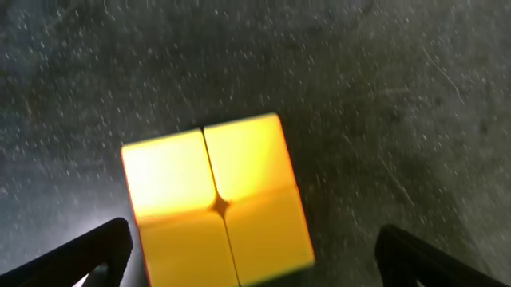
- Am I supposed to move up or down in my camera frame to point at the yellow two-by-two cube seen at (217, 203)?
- up
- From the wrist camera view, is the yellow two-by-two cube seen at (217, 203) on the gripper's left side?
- yes
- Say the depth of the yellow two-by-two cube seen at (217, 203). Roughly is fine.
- 80 mm
